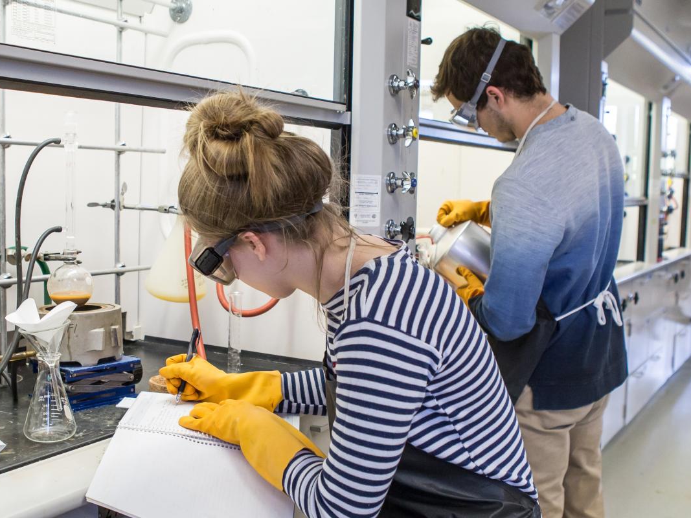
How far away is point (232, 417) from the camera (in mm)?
1101

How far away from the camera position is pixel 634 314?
3389 mm

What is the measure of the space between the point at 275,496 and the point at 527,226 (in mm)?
755

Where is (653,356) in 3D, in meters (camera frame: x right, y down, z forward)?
(1.63, 0.52, 3.97)

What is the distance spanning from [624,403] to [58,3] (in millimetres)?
3109

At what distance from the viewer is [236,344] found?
192 cm

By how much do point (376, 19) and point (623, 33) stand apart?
5.36 ft

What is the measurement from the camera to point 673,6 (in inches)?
158

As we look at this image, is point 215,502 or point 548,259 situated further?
point 548,259

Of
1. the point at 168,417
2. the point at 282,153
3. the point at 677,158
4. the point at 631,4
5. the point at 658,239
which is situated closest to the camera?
the point at 282,153

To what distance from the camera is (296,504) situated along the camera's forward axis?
1.04m

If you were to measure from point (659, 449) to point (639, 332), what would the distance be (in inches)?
24.9

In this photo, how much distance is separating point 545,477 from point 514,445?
645 mm

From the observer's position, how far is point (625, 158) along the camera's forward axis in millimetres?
4131

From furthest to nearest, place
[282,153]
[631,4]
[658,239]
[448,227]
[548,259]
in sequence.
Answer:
[658,239] > [631,4] > [448,227] > [548,259] > [282,153]

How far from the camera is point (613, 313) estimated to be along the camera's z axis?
5.93 ft

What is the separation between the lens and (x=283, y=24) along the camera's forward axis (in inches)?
74.1

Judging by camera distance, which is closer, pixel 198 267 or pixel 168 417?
pixel 198 267

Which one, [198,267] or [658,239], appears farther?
[658,239]

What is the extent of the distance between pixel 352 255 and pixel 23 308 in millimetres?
588

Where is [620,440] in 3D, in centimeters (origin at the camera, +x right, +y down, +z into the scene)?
(139, 92, 379)

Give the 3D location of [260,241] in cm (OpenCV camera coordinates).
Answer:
(-12, -2, 99)

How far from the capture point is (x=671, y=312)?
438 centimetres
